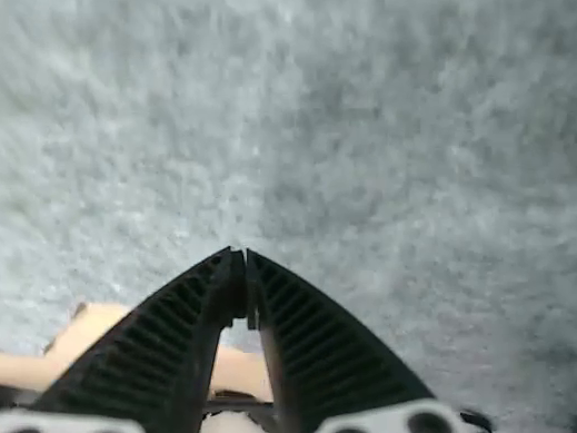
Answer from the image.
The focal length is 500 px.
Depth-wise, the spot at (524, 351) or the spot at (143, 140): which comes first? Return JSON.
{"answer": "spot at (143, 140)"}
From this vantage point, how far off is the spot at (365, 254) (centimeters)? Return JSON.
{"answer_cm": 14.4}
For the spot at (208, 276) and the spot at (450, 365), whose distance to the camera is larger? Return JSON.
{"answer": "spot at (450, 365)"}
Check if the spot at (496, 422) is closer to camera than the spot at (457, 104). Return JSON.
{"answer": false}
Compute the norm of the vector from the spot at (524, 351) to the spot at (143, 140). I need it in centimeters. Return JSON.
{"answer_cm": 13.7}
